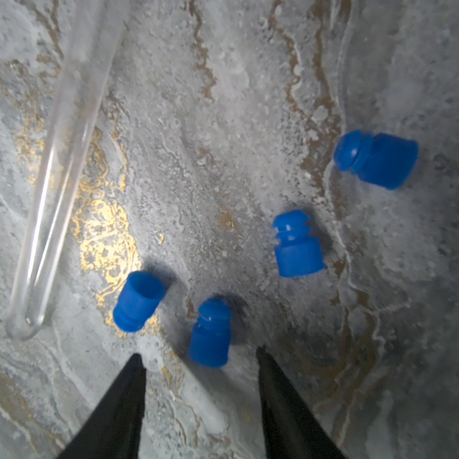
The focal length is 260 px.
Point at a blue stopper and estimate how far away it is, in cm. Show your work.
Pixel: (209, 331)
Edges: (192, 329), (231, 335)
Apparent span = √((231 - 192)² + (335 - 329)²) = 39 px
Physical span ≈ 1.5 cm
Distance = focal length × physical span / apparent span = 260 × 1.5 / 39 = 10.0 cm
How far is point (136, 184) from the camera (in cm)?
10.3
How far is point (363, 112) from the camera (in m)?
0.092
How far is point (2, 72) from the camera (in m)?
0.102
